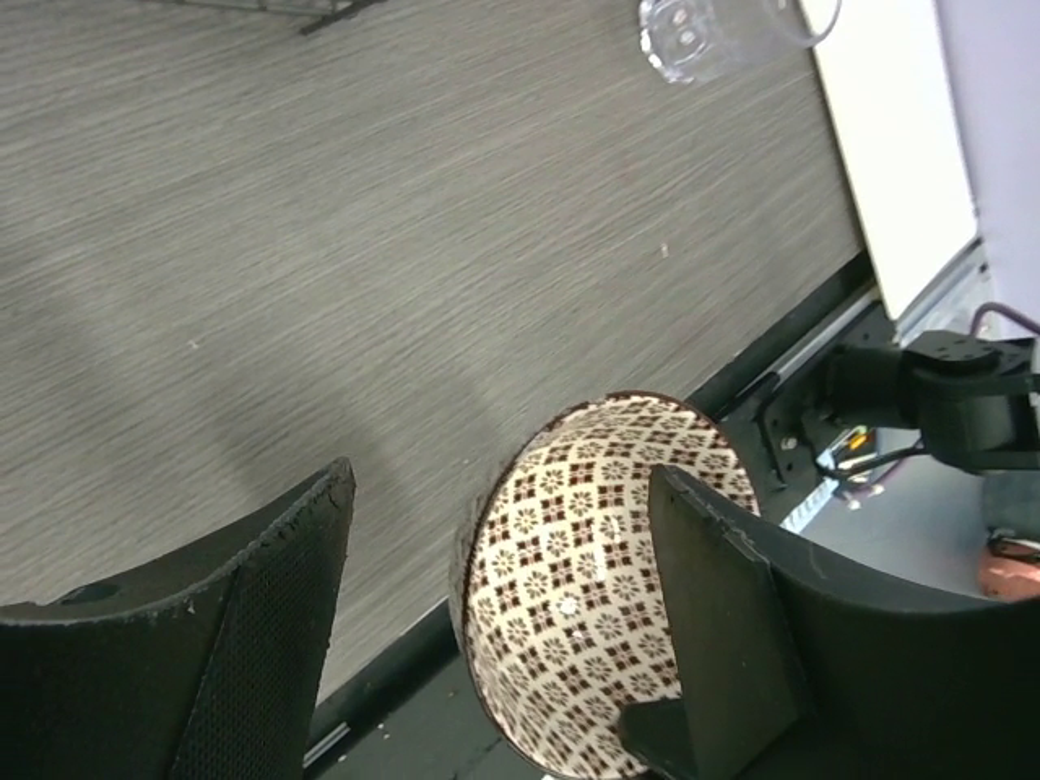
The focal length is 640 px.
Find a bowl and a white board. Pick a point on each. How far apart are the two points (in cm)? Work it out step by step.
Bowl: at (558, 605), depth: about 23.3 cm
White board: at (883, 60), depth: about 54.7 cm
Gap across the image: about 47.3 cm
Depth gap = 54.7 - 23.3 = 31.4 cm
Distance = sqrt(gap across the image^2 + depth gap^2) = sqrt(47.3^2 + 31.4^2) = 56.8 cm
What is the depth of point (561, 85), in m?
0.365
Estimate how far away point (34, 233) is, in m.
0.236
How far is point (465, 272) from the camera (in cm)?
33.7
